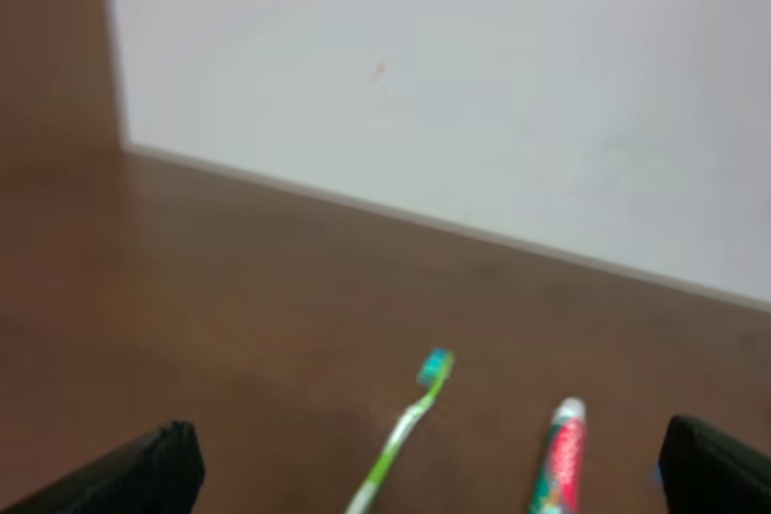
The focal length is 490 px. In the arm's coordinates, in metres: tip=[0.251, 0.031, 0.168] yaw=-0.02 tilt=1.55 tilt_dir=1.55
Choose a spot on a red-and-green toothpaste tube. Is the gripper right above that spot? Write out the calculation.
Red-and-green toothpaste tube: pixel (554, 504)
Going straight down, the gripper lands: below the image
Offset right in the image ≈ 0.113 m
Offset up in the image ≈ 0.120 m
Image right, in the arm's axes = (cos(yaw), sin(yaw)) = (cos(-0.02), sin(-0.02)) = (1.000, -0.020)
Image up, in the arm's axes = (-sin(yaw), cos(yaw)) = (0.020, 1.000)
Move = offset right * image right + offset up * image up = 0.113 * (1.000, -0.020) + 0.120 * (0.020, 1.000) = (0.115, 0.118) m
Target = tip + move = (0.251, 0.031) + (0.115, 0.118) = (0.366, 0.149) m
Distance to move = sqrt(0.115^2 + 0.118^2) = 0.165 m
Lined up (within 0.02 m)? 0.165 >= 0.02, so no
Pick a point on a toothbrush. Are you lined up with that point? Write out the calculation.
Toothbrush: pixel (434, 373)
Going straight down, the gripper lands: below the image
Offset right in the image ≈ 0.047 m
Offset up in the image ≈ 0.243 m
Image right, in the arm's axes = (cos(yaw), sin(yaw)) = (cos(-0.02), sin(-0.02)) = (1.000, -0.020)
Image up, in the arm's axes = (-sin(yaw), cos(yaw)) = (0.020, 1.000)
Move = offset right * image right + offset up * image up = 0.047 * (1.000, -0.020) + 0.243 * (0.020, 1.000) = (0.052, 0.242) m
Target = tip + move = (0.251, 0.031) + (0.052, 0.242) = (0.303, 0.273) m
Distance to move = sqrt(0.052^2 + 0.242^2) = 0.248 m
Lined up (within 0.02 m)? 0.248 >= 0.02, so no
